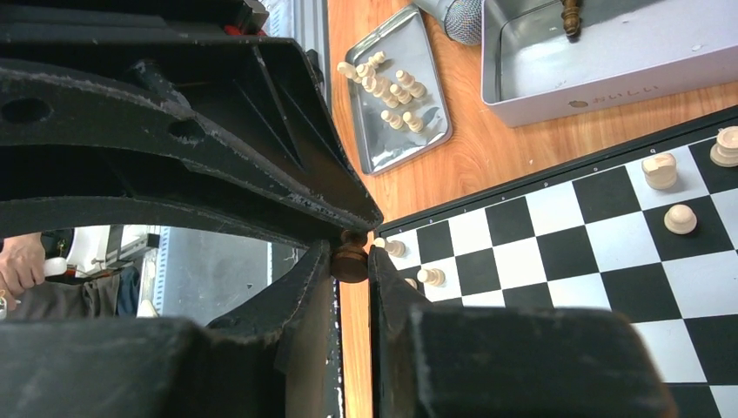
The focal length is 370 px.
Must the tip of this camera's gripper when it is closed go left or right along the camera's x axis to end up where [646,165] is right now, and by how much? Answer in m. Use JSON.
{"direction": "right", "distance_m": 0.178}

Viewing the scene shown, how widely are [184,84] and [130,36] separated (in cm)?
2.4

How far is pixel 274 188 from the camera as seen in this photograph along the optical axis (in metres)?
0.123

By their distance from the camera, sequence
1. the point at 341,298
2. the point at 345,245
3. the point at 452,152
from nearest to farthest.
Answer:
the point at 341,298, the point at 345,245, the point at 452,152

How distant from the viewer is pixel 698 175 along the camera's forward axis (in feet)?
0.779

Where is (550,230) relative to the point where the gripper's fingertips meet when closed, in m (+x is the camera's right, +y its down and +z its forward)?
(0.149, 0.000, 0.138)

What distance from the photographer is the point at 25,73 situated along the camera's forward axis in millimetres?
72

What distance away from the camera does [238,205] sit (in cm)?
13.7

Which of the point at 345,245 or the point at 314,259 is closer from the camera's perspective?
the point at 314,259

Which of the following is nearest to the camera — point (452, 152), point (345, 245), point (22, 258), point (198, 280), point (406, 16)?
point (345, 245)

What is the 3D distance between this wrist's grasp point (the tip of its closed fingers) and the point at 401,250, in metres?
0.224

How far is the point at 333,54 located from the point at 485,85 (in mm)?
291

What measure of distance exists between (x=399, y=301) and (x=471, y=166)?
30.1cm

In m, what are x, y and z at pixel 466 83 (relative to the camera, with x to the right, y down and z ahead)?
(0.105, -0.129, 0.389)

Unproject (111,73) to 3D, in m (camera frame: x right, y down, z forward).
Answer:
(-0.064, -0.033, 0.093)

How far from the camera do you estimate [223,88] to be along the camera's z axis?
12.6 centimetres

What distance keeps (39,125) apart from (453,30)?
36.3 cm

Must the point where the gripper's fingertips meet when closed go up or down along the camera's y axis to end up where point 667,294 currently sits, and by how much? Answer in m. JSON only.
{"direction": "down", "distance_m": 0.038}

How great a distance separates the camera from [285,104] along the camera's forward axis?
14.3cm

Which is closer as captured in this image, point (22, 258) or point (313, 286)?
point (313, 286)

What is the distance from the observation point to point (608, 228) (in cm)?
26.2

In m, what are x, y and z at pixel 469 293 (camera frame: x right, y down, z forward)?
(0.089, 0.074, 0.318)

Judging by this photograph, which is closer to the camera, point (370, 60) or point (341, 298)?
point (341, 298)

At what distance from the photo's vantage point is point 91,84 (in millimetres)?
80

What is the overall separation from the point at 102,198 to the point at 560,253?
0.283 m

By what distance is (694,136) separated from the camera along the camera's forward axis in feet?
0.798

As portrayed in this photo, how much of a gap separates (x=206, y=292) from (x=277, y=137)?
1.894 feet
